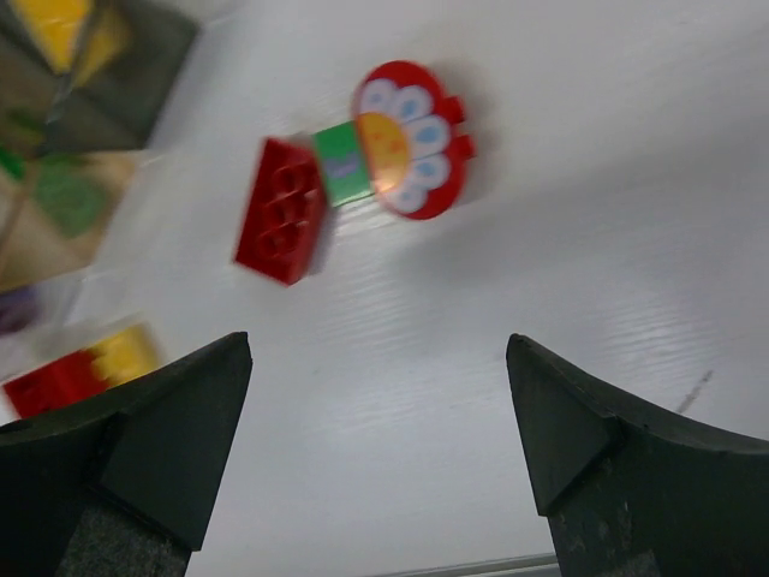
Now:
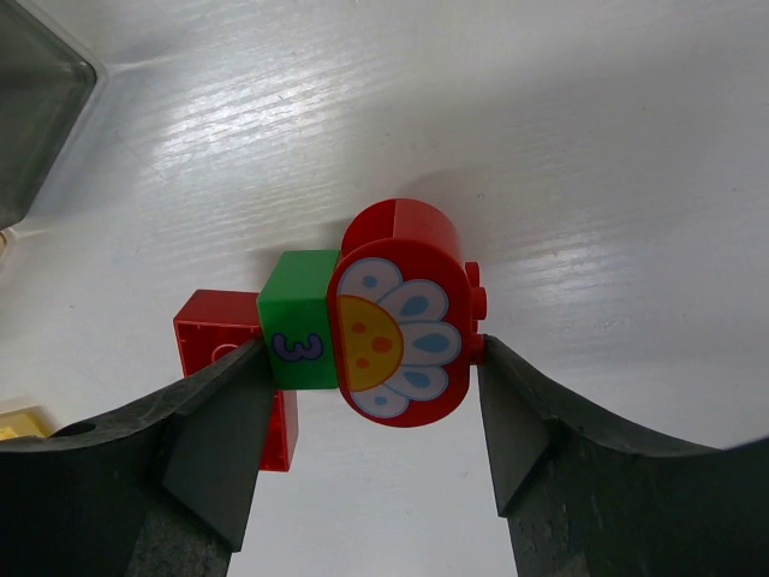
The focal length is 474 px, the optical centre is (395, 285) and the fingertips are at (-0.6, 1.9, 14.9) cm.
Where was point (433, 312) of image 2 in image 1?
[423, 109]
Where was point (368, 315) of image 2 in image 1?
[381, 124]
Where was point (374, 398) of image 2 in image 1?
[399, 195]
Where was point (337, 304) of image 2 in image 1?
[360, 122]
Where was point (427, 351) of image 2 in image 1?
[426, 143]
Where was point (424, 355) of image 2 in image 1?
[425, 146]
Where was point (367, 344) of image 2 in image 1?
[385, 148]
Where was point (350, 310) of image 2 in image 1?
[369, 124]
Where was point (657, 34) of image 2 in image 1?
out of view
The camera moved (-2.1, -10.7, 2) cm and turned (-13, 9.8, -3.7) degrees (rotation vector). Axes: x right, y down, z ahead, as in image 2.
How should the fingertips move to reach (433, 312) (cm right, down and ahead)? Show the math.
Same point in image 1: (423, 109)
Lens distortion: small
Without the rotation = (423, 109) rotated by (13, -9.8, 3.7) degrees = (356, -28)
Disparity in y = -28 - 312 = -340 px
Pixels from centre = -28 - 285 = -313 px
Depth = (focal length * move down - pixels from centre * move ahead) / disparity = (474 * (-10.7) - (-313) * 2) / (-340) = (-5071.8 - (-626)) / (-340) = -4445.8 / (-340) = 13.1 cm
Right of the camera = (x - centre x) * depth / focal length = (433 - 395) * 13.1 / 474 = 1.1 cm
Down from the camera = (y - centre y) * depth / focal length = (312 - 285) * 13.1 / 474 = 0.7 cm
Offset = (right, down, depth) - fingertips = (1.1, 0.7, 13.1) - (-0.6, 1.9, 14.9) = (1.7, -1.2, -1.8) cm
Between the fingers? no
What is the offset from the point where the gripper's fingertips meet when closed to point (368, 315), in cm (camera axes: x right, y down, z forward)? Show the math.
Same point in image 1: (381, 124)
Lens distortion: small
Without the rotation = (381, 124) rotated by (13, -9.8, 3.7) degrees = (308, -17)
Disparity in y = -17 - 315 = -332 px
Pixels from centre = -17 - 285 = -302 px
Depth = (focal length * move down - pixels from centre * move ahead) / disparity = (474 * (-10.7) - (-302) * 2) / (-332) = (-5071.8 - (-604)) / (-332) = -4467.8 / (-332) = 13.5 cm
Right of the camera = (x - centre x) * depth / focal length = (368 - 395) * 13.5 / 474 = -0.8 cm
Down from the camera = (y - centre y) * depth / focal length = (315 - 285) * 13.5 / 474 = 0.9 cm
Offset = (right, down, depth) - fingertips = (-0.8, 0.9, 13.5) - (-0.6, 1.9, 14.9) = (-0.2, -1.0, -1.4) cm
Between the fingers? maybe
